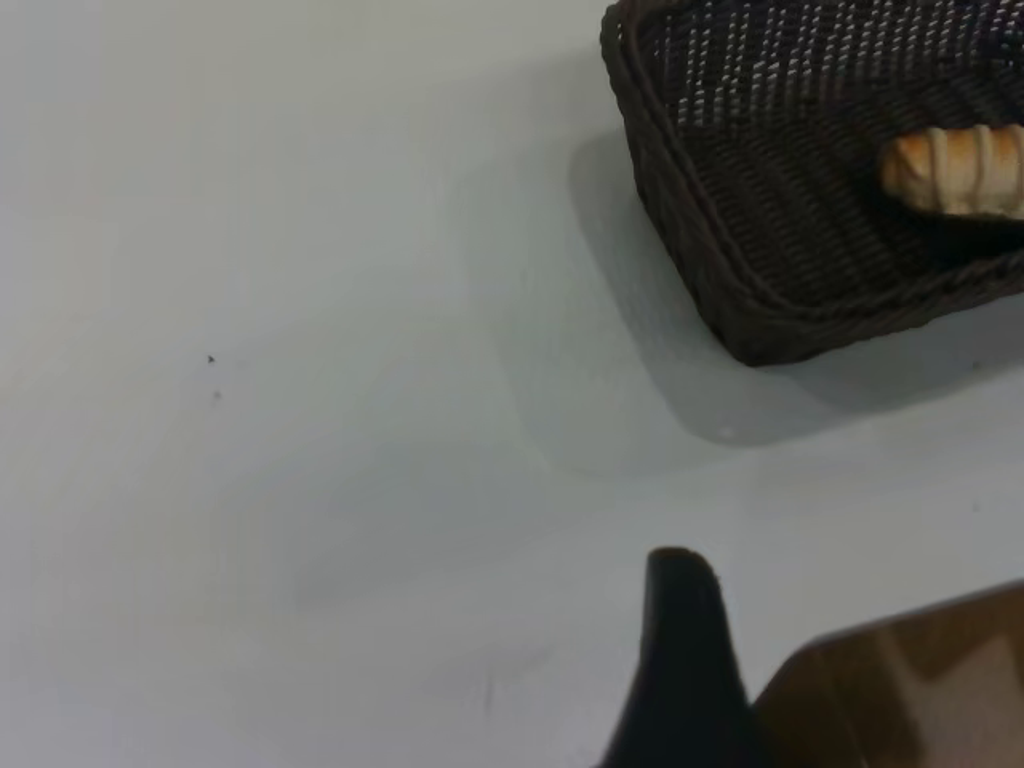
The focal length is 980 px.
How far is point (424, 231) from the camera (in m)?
0.517
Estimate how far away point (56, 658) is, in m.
0.418
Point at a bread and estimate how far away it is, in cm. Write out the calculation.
Pixel: (960, 168)
Endpoints: (951, 128), (951, 216)
Span in the image = 216 - 128 = 88 px
Physical span: about 4.2 cm
Depth = focal length * physical span / span in the image = 980 * 4.2 / 88 = 46.8 cm
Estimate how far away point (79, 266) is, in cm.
50.6
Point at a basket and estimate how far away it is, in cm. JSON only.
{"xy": [752, 239], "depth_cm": 49.3}
